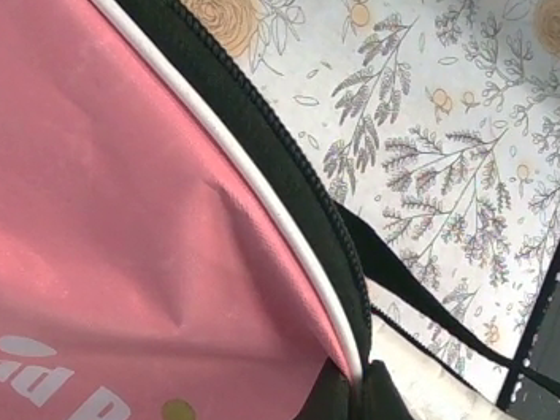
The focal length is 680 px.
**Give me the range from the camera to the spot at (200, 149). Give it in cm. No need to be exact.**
12

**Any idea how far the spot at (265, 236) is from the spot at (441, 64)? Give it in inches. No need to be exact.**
11

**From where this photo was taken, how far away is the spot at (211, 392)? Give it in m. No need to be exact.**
0.15

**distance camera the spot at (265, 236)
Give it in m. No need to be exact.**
0.12

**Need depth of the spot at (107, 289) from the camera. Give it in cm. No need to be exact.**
15

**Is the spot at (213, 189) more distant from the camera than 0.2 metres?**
no

